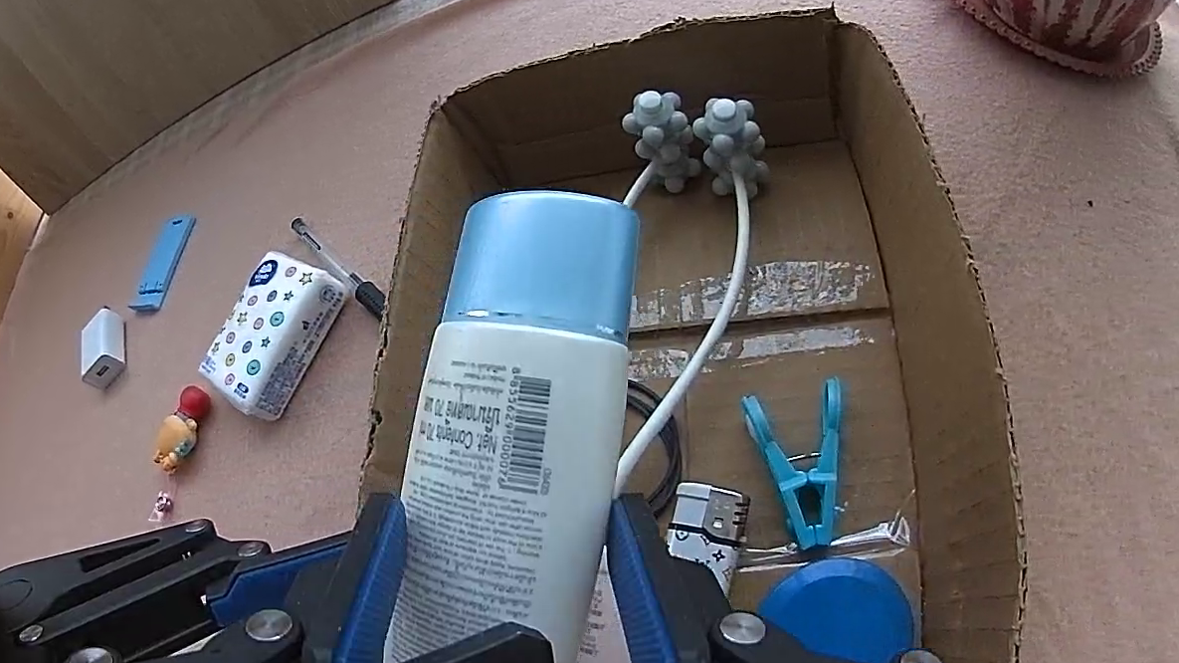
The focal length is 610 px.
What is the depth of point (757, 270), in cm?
20.8
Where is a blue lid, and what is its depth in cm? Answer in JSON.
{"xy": [840, 612], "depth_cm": 14.1}
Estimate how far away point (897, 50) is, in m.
0.221
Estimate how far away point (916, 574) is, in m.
0.147
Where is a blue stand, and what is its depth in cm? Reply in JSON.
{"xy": [165, 264], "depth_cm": 39.3}
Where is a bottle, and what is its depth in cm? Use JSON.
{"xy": [501, 418], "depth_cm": 11.3}
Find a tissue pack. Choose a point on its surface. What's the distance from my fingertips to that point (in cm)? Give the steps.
Where the fingertips would meet: pixel (508, 519), depth ≈ 12.9 cm
Tissue pack: pixel (278, 333), depth ≈ 27.1 cm
Forward = object depth - fingertip depth = 27.1 - 12.9 = 14.2 cm
Right of the fingertips ≈ -10.5 cm
Down from the fingertips ≈ -4.4 cm
Distance = sqrt(forward^2 + right^2 + down^2) = sqrt(14.2^2 + (-10.5)^2 + (-4.4)^2) = 18.2 cm
